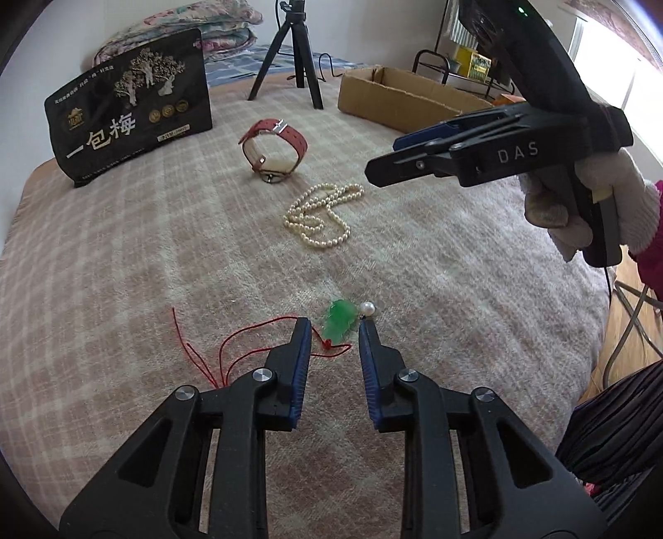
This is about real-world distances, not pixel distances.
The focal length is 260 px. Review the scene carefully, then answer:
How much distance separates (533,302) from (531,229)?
0.109 meters

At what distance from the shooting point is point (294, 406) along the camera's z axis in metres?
0.067

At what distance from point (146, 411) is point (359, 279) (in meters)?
0.166

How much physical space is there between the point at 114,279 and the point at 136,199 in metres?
0.097

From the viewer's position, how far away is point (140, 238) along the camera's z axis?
0.171 m

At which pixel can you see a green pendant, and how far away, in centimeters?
[340, 324], 15.2 centimeters

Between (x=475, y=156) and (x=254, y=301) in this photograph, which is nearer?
(x=475, y=156)

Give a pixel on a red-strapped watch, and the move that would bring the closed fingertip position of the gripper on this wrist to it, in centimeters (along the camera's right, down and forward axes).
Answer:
(274, 149), offset (-6.4, -15.7, 12.6)

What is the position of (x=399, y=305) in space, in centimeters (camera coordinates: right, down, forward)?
(4.4, 2.9, 16.3)

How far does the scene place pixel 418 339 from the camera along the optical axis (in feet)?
0.490

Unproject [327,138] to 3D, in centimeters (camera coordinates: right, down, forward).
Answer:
(-0.6, -14.7, 28.3)

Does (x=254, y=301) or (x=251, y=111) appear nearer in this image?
(x=254, y=301)

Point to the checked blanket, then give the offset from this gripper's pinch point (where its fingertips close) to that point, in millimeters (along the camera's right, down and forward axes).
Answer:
(166, 257), offset (-125, -37, 34)

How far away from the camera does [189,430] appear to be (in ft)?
0.158

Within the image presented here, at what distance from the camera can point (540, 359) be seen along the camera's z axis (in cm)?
14.2

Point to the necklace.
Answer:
[323, 216]

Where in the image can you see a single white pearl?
[367,308]

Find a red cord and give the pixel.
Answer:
(221, 349)

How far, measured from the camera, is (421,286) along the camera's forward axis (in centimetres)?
17.2

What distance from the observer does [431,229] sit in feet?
0.680

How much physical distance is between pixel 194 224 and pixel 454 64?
2.309 m

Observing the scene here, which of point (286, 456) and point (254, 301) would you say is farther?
point (254, 301)

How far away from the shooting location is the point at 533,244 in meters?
0.215
